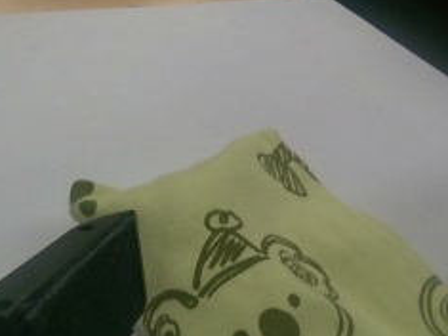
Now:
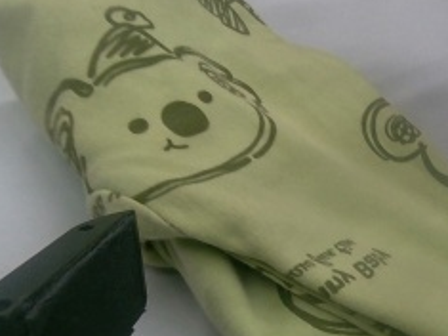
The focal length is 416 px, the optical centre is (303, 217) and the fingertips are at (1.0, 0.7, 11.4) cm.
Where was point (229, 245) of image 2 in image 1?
out of view
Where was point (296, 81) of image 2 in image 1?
[357, 255]
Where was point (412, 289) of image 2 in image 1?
out of view
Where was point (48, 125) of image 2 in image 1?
[149, 325]
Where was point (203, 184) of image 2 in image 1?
out of view
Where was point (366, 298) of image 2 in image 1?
out of view
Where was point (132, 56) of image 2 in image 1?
[230, 263]
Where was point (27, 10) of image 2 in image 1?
[135, 218]
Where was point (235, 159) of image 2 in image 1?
out of view
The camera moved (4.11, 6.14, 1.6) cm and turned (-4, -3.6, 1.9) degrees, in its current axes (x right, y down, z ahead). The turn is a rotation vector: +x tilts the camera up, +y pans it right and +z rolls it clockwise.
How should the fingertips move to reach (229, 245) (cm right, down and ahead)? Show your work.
Match in image 1: out of view, so can't triangulate
Depth by eye: about 11.9 cm
Right of the camera = (x - centre x) * depth / focal length = (229 - 303) * 11.9 / 416 = -2.1 cm
Down from the camera = (y - centre y) * depth / focal length = (245 - 217) * 11.9 / 416 = 0.8 cm
From the fingertips = (right, down, depth) - fingertips = (-2.1, 0.8, 11.9) - (1.0, 0.7, 11.4) = (-3.1, 0.1, 0.5) cm
Between the fingers? maybe
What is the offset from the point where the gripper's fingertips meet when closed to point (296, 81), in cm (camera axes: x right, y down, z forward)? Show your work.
Match in image 1: (357, 255)
Lens distortion: small
Without the rotation = (357, 255) rotated by (4, 3.6, -1.9) degrees = (384, 224)
Parallax in y = 224 - 81 = 143 px
Pixels from centre = 224 - 217 = 7 px
Depth = (focal length * move down - pixels from centre * move ahead) / parallax = (416 * 6.14 - 7 * 1.6) / 143 = (2554.24 - 11.2) / 143 = 2543.04 / 143 = 17.8 cm
Right of the camera = (x - centre x) * depth / focal length = (296 - 303) * 17.8 / 416 = -0.3 cm
Down from the camera = (y - centre y) * depth / focal length = (81 - 217) * 17.8 / 416 = -5.8 cm
From the fingertips = (right, down, depth) - fingertips = (-0.3, -5.8, 17.8) - (1.0, 0.7, 11.4) = (-1.3, -6.5, 6.4) cm
Between the fingers? no
